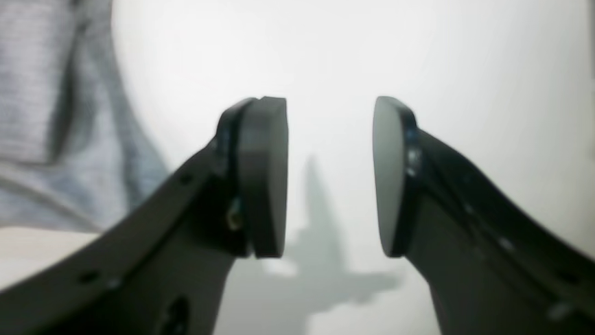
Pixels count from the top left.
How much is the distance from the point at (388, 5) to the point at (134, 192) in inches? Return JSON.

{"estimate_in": 7.7}

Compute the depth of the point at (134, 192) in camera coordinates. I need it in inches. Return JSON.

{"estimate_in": 9.1}

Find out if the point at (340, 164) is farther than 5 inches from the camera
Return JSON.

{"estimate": true}

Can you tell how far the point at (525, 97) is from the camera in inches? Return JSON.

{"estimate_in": 10.5}

